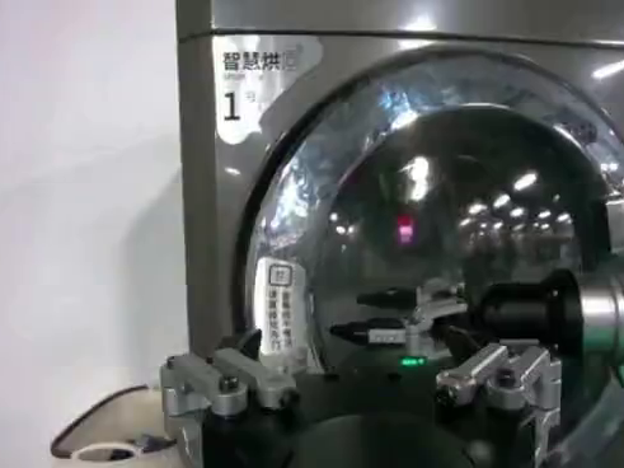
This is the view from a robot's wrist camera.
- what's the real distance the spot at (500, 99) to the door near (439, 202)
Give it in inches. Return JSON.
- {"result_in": 5.6}
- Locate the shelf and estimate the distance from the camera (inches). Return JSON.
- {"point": null, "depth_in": null}
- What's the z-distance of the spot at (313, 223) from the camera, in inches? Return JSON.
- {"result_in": 18.6}
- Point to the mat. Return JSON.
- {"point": null}
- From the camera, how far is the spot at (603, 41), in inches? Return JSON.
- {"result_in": 21.3}
